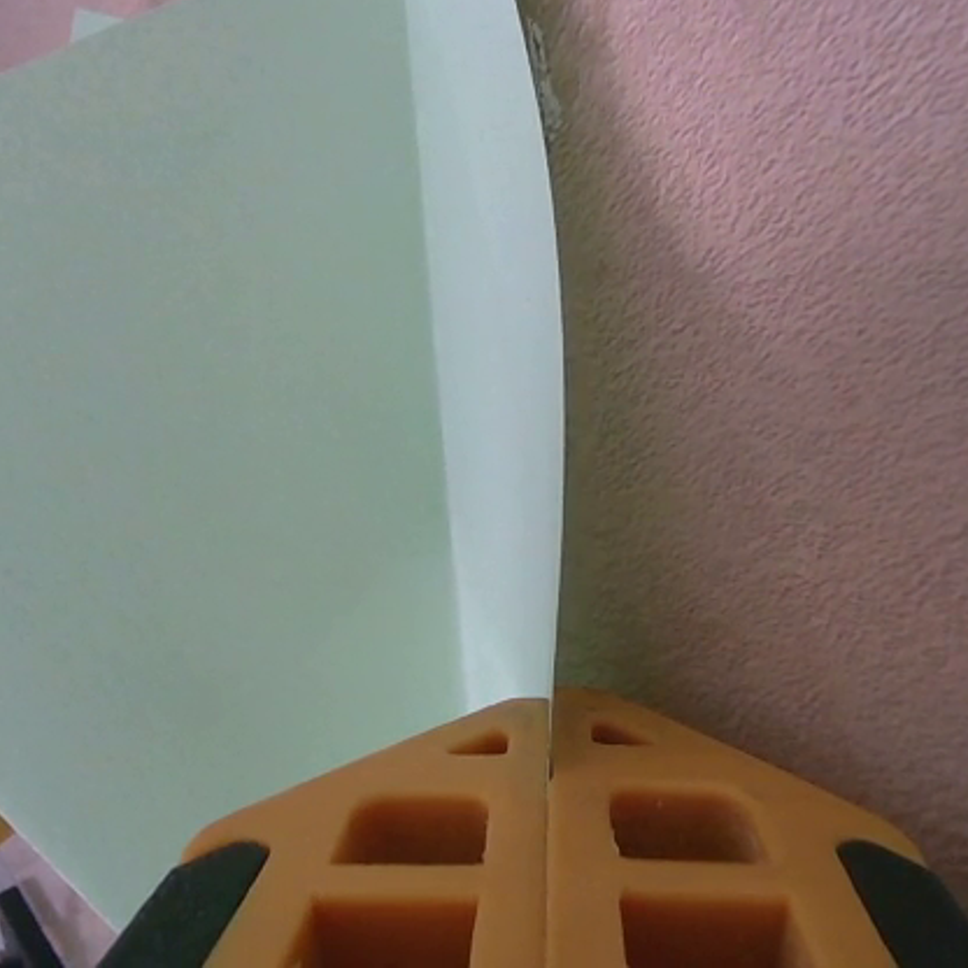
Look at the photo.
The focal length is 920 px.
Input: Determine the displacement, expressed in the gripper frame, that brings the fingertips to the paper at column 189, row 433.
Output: left by 41 millimeters / up by 23 millimeters / forward by 22 millimeters
